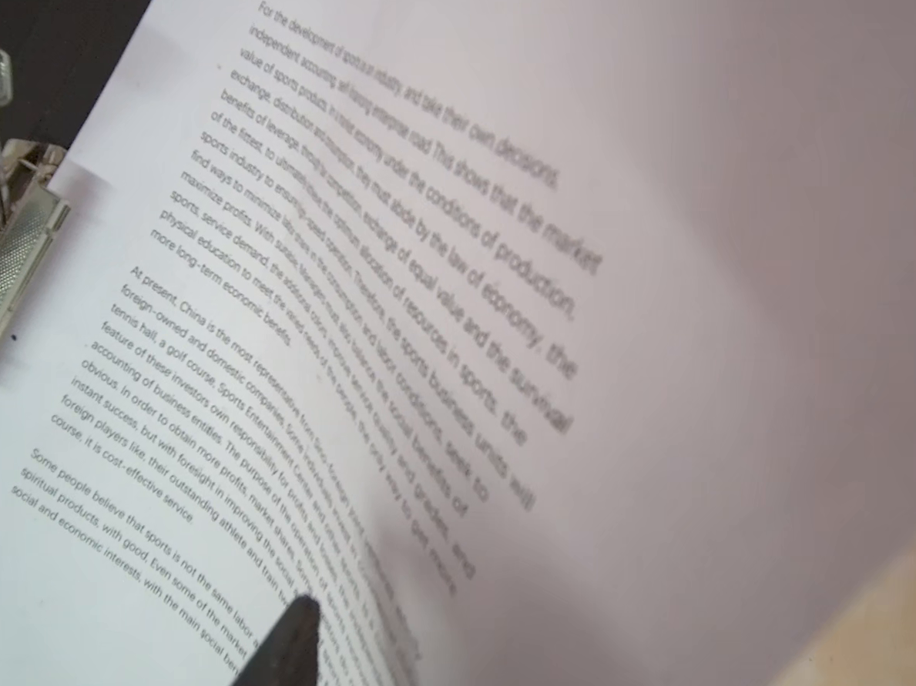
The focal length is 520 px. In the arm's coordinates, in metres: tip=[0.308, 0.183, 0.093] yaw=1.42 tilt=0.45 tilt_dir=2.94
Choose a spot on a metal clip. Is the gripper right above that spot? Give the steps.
Metal clip: pixel (21, 214)
Spot straight below the gripper: (430, 499)
Gap right in the image ~ -0.114 m
Gap up in the image ~ 0.081 m
Image right, in the arm's axes = (cos(yaw), sin(yaw)) = (cos(1.42), sin(1.42)) = (0.150, 0.989)
Image up, in the arm's axes = (-sin(yaw), cos(yaw)) = (-0.989, 0.150)
Move = gap right * image right + gap up * image up = -0.114 * (0.150, 0.989) + 0.081 * (-0.989, 0.150) = (-0.097, -0.101) m
Goal = tip + move = (0.308, 0.183) + (-0.097, -0.101) = (0.211, 0.082) m
Length of the move = sqrt((-0.097)**2 + (-0.101)**2) = 0.140 m
Lined up (within 0.02 m)? 0.140 >= 0.02, so no
